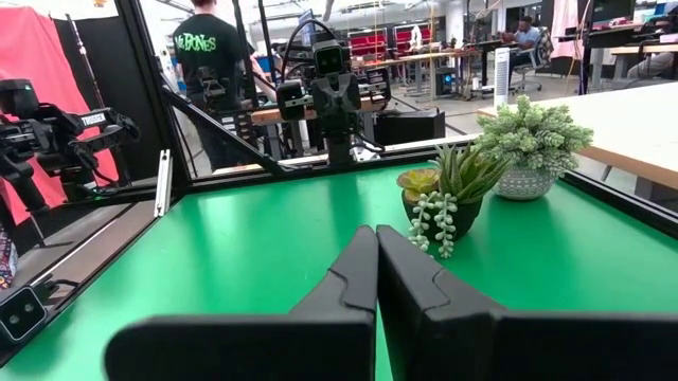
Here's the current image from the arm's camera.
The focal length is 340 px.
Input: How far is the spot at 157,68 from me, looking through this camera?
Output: Estimated at 75.0 centimeters.
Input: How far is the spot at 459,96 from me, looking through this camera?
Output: Estimated at 484.0 centimeters.
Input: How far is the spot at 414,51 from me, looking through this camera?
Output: Estimated at 458.9 centimeters.
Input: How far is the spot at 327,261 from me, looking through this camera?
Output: Estimated at 44.8 centimeters.
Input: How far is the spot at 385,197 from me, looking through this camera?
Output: Estimated at 62.4 centimeters.
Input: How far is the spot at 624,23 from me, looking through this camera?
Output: Estimated at 342.8 centimeters.
